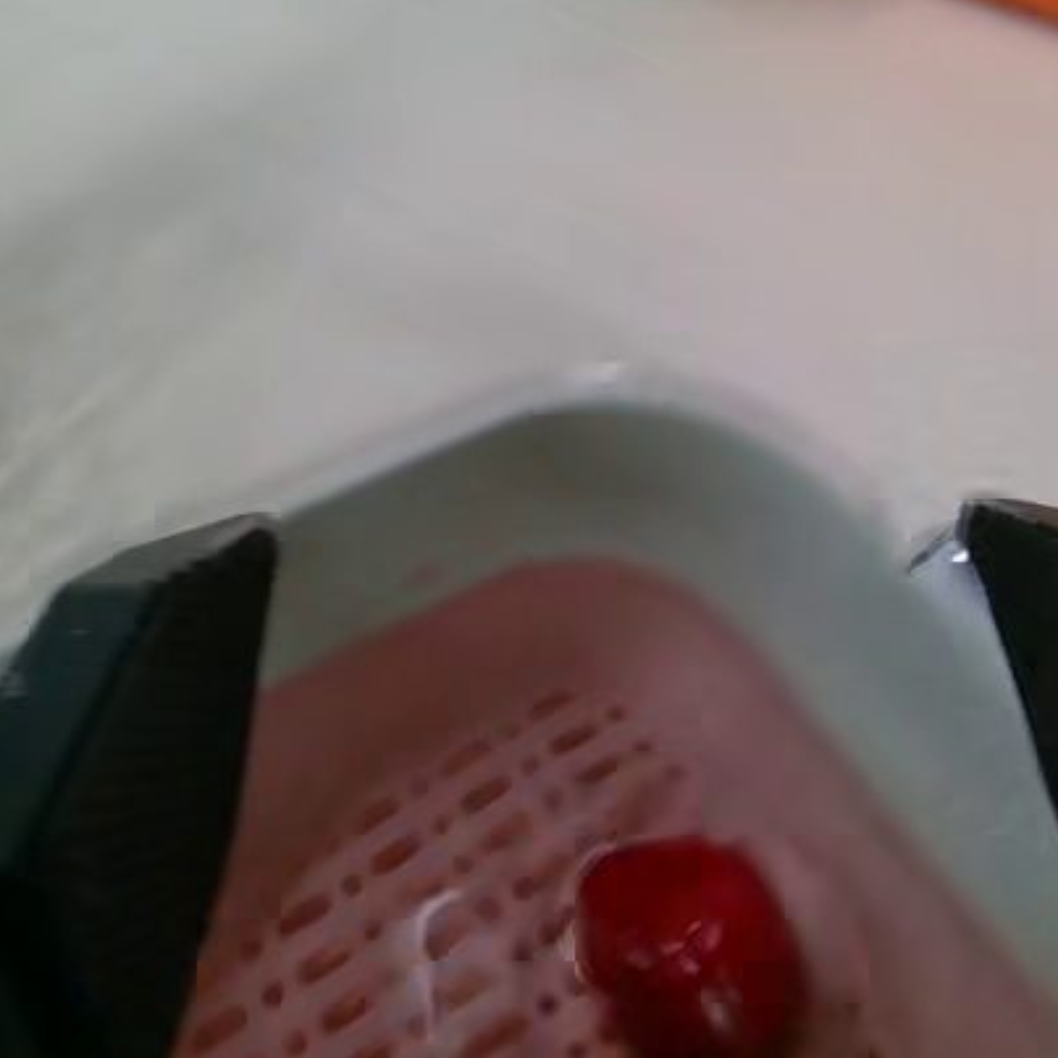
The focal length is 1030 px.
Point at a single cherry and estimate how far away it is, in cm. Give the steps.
Location: (686, 943)
Edges: (613, 1010), (782, 914)
Span in the image = √((782 - 613)² + (1010 - 914)²) = 194 px
True span ≈ 2.9 cm
Depth = focal length · true span / span in the image = 1030 · 2.9 / 194 = 15.4 cm
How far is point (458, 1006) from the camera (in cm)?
15.4
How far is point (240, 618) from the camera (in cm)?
8.8
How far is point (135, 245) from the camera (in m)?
0.280
